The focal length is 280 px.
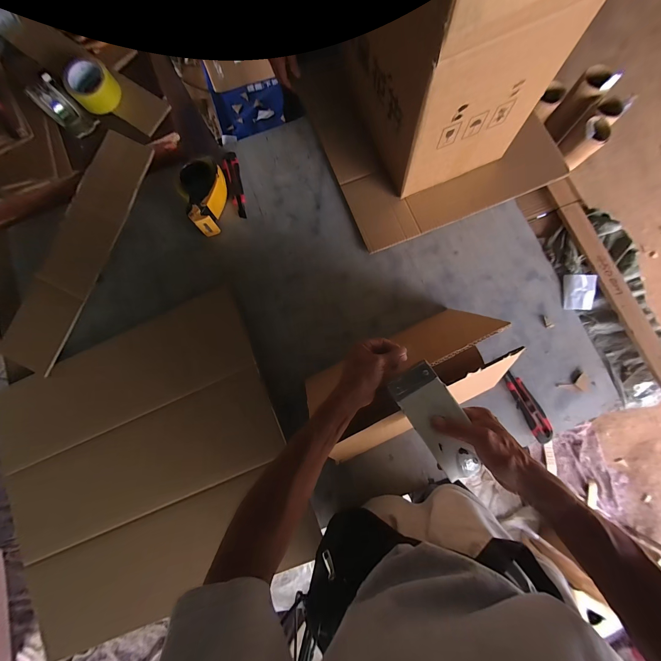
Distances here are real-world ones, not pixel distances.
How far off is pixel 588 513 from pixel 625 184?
199.4 centimetres

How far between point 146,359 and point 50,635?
585mm

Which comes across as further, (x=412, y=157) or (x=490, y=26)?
(x=412, y=157)

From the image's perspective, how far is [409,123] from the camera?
503 millimetres

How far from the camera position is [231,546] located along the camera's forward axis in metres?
0.321

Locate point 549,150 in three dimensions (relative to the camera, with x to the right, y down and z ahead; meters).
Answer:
(0.514, -0.424, 0.656)

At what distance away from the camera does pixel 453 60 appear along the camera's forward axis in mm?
376

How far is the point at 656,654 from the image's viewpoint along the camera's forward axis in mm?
252

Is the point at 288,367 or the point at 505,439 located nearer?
the point at 505,439

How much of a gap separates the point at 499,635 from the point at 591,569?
13.3 centimetres

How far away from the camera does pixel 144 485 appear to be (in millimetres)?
678

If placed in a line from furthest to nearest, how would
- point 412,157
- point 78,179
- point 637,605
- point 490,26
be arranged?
1. point 78,179
2. point 412,157
3. point 490,26
4. point 637,605

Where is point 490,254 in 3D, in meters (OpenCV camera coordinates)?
(0.363, -0.172, 0.634)

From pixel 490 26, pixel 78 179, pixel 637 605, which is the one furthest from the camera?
pixel 78 179

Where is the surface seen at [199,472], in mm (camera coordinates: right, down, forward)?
(-351, 381, 750)

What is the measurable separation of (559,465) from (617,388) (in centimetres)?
94.4

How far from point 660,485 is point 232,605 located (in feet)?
6.215

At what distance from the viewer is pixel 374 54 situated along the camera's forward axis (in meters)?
0.517

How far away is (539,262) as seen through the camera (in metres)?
0.634

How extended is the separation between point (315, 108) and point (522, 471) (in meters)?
0.859

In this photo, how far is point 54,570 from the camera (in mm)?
587

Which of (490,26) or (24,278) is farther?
(24,278)

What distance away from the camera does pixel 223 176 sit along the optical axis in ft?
2.206
